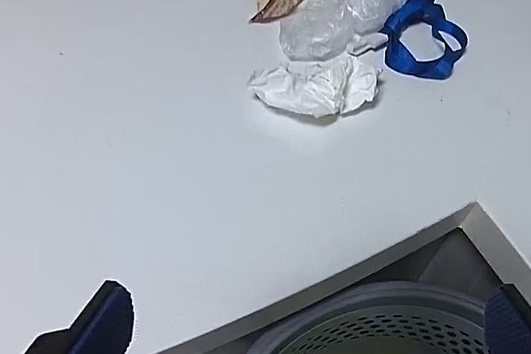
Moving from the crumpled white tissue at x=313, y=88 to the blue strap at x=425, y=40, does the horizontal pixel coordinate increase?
yes
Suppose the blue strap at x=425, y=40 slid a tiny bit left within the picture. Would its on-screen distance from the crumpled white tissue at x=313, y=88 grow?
no
